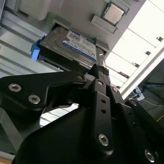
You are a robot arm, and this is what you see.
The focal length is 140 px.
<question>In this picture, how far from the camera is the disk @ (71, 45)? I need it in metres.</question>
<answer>0.21 metres</answer>
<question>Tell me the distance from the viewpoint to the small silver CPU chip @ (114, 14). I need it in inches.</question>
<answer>11 inches</answer>
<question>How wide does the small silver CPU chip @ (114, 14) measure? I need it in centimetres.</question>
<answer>4 centimetres</answer>
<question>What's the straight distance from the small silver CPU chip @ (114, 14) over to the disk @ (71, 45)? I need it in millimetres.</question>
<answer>122 millimetres</answer>
